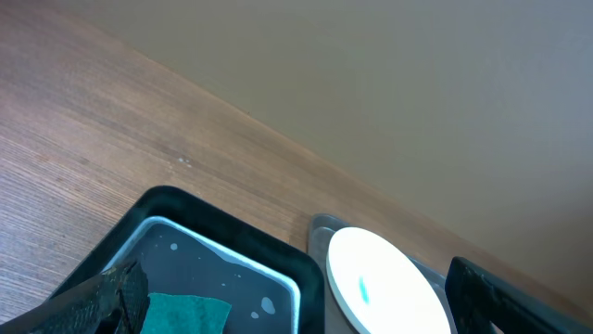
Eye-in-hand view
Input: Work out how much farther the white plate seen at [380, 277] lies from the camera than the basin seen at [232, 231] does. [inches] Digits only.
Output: 4.5
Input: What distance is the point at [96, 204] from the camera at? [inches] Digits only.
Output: 10.6
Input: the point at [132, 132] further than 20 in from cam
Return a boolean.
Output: False
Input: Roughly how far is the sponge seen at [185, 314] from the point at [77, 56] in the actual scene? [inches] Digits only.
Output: 16.7
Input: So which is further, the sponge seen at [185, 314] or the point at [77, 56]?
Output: point at [77, 56]
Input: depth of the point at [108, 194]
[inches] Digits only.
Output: 11.2
